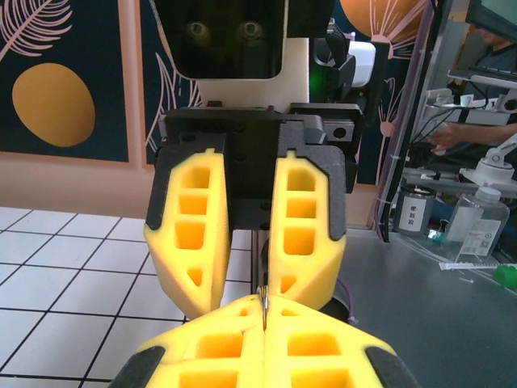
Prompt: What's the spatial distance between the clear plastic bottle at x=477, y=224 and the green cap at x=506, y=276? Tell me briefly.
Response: I'd say 11.2 centimetres.

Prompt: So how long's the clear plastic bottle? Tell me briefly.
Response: 16.4 centimetres or so.

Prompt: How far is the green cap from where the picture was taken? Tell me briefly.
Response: I'd say 62.3 centimetres.

